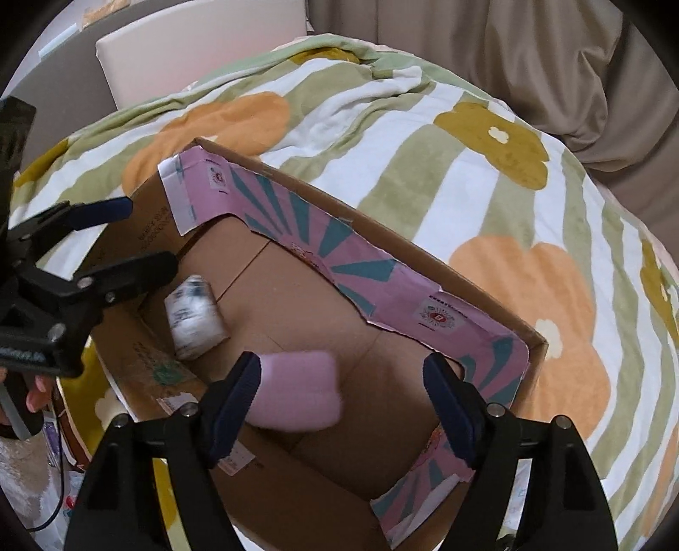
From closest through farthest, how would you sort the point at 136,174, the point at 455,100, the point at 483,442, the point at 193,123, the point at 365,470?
the point at 483,442, the point at 365,470, the point at 136,174, the point at 193,123, the point at 455,100

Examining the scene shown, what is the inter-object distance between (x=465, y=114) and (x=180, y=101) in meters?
0.561

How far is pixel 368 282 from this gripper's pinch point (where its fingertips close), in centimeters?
5.8

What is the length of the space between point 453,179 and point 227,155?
26.6 cm

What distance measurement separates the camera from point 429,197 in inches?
11.28

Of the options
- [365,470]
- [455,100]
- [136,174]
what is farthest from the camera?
[455,100]

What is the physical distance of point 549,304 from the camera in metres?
0.217

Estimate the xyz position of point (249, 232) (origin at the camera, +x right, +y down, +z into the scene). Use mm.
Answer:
(-90, -53, 247)

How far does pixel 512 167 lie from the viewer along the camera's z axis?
33.7 centimetres

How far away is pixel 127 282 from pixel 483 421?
0.158m

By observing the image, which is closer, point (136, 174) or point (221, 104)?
point (136, 174)

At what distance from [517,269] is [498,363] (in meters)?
0.161

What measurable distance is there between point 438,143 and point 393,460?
387 millimetres

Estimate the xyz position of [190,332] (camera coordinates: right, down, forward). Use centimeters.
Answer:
(-12.5, 4.0, 19.0)

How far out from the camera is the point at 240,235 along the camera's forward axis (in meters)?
0.247

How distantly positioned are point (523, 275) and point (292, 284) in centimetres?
24.7

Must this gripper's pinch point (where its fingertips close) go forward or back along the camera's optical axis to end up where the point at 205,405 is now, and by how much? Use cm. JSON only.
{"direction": "back", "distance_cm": 5.6}

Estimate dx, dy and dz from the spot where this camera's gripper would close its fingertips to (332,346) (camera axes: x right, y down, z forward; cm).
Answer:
(-0.7, 1.2, 7.6)

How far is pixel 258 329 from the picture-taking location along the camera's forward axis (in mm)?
211

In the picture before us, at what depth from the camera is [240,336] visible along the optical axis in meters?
0.209

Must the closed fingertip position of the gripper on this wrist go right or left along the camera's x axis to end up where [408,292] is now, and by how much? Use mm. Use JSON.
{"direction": "right", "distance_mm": 39}

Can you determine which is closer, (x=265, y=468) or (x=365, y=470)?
(x=265, y=468)

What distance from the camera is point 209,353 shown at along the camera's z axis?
8.00 inches

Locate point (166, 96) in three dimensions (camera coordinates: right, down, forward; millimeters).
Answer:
(-321, -351, 301)

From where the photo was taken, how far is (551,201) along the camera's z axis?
11.95 inches

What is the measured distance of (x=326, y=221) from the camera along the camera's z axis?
153 mm

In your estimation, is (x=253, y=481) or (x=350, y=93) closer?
(x=253, y=481)
